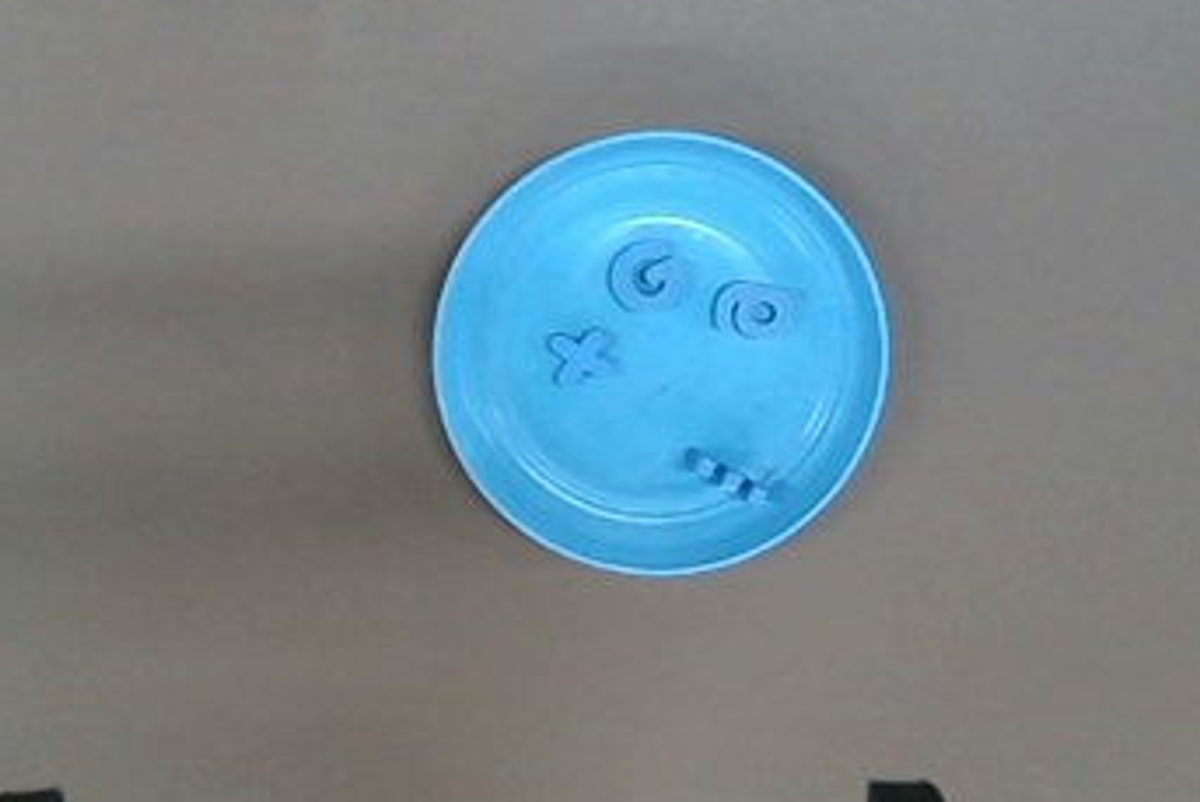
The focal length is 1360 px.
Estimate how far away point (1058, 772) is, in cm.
64.6
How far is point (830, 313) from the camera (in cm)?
59.8
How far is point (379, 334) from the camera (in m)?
0.61
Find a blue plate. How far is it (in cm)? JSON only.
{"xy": [662, 330], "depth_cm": 60.6}
